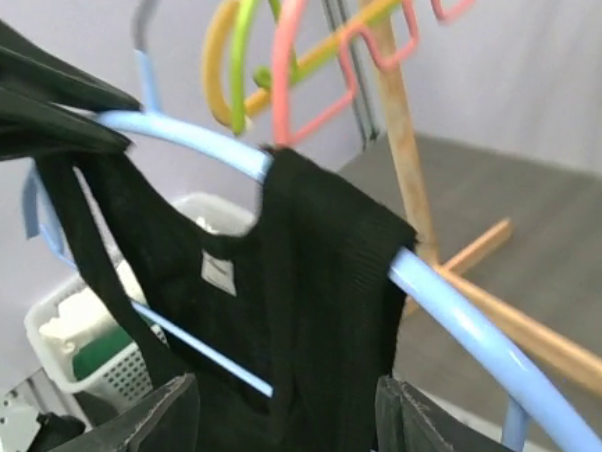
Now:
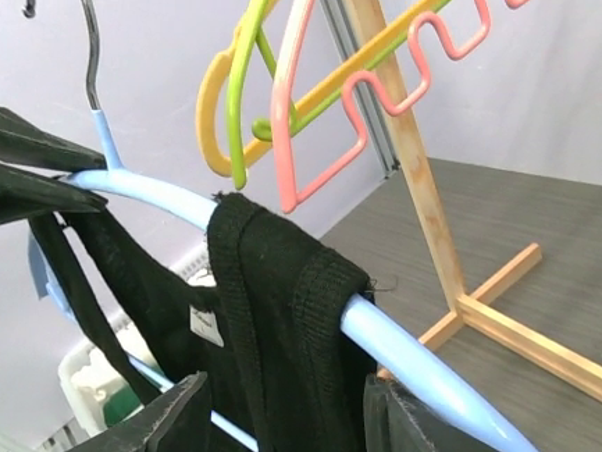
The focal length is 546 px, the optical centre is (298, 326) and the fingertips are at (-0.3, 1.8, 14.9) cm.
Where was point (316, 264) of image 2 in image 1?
[368, 217]
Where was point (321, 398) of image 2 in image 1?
[356, 339]
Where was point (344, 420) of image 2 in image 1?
[374, 362]
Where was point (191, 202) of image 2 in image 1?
[237, 151]
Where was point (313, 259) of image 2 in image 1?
[366, 212]
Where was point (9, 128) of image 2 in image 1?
[42, 61]
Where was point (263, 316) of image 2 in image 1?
[304, 262]
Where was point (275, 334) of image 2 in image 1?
[316, 279]
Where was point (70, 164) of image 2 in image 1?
[100, 103]
